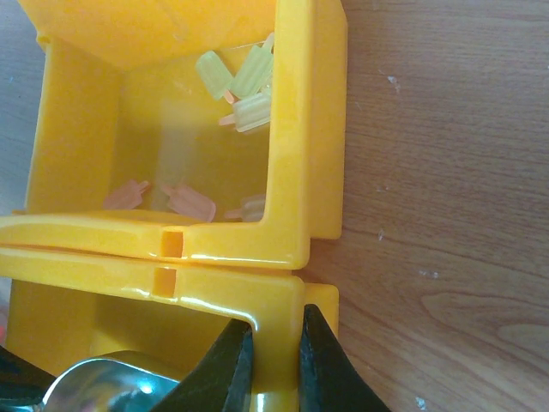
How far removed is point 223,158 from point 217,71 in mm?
46

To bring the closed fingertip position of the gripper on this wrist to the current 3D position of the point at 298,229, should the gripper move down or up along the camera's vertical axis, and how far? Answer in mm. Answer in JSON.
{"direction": "up", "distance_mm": 29}

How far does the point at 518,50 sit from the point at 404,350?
122 mm

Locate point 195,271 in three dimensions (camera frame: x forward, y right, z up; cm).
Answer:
(8.2, -1.9, -1.6)

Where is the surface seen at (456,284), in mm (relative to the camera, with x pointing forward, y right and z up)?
(124, 67, -29)

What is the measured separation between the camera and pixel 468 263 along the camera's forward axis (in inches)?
4.84

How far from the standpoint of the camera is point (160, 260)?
8.7cm

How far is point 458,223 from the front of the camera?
126 mm

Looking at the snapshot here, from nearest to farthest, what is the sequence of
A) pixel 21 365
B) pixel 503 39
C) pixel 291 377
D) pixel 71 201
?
pixel 291 377, pixel 503 39, pixel 21 365, pixel 71 201

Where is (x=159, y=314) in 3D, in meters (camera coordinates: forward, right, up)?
(0.177, -0.061, -0.058)

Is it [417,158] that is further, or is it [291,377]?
[417,158]

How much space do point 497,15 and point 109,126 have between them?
0.20 meters

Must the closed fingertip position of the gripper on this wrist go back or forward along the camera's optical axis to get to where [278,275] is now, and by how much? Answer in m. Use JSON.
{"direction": "back", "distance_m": 0.018}

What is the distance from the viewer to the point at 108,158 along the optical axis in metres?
0.20

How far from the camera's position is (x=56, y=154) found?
0.578 feet

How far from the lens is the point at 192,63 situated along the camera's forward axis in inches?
7.31

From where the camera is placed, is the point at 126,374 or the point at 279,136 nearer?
the point at 279,136

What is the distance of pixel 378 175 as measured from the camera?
14.2 centimetres

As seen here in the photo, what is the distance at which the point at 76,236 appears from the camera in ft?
0.32

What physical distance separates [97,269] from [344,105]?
115 mm

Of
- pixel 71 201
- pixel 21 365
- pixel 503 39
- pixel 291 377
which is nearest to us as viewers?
pixel 291 377

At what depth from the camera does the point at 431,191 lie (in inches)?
5.19

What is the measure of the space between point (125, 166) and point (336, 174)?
132 mm

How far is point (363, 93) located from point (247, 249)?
10.4 cm

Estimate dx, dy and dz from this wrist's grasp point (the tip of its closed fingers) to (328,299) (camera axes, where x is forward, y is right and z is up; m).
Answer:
(0.030, 0.019, -0.001)

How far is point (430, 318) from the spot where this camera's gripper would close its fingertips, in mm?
66

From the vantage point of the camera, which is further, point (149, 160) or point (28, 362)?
point (149, 160)
